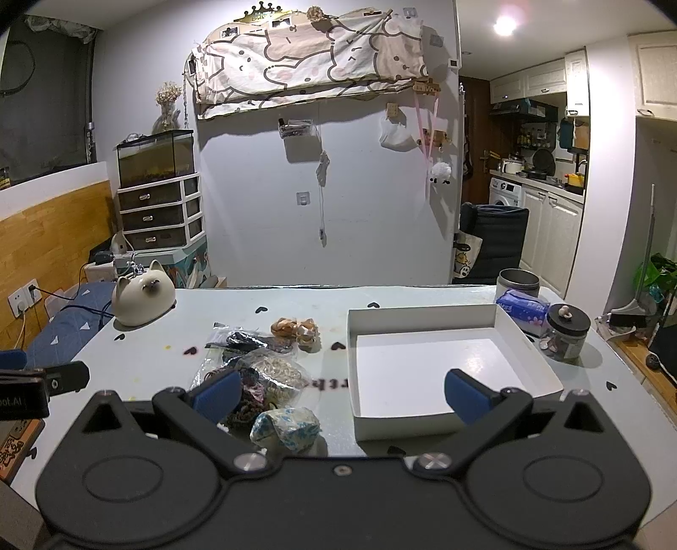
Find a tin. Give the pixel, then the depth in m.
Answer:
(518,281), 0.729 m

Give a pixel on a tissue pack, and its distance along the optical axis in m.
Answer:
(523, 311), 0.586 m

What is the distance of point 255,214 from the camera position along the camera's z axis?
4.391ft

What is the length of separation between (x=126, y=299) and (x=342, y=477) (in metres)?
0.752

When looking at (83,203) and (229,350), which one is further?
(83,203)

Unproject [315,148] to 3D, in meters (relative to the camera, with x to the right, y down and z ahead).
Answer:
(-0.122, -0.605, 1.203)

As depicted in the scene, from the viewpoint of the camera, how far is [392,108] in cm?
111.1

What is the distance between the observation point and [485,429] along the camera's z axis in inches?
2.58

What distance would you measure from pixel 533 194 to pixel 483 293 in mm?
2080

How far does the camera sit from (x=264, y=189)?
1.287 meters

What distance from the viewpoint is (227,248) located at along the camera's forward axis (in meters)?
1.409

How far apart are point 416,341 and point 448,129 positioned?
1000mm

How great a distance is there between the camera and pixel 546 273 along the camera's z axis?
2.159 meters

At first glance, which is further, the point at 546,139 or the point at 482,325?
the point at 546,139

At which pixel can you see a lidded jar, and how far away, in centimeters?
[565, 332], 47.8 centimeters

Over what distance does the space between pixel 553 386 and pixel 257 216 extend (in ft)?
4.210

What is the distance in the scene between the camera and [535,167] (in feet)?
8.239

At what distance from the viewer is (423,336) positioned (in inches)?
23.76

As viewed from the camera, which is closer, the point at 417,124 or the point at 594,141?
the point at 417,124

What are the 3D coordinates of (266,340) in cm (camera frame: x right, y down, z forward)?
(-14.8, 8.7, 57.6)
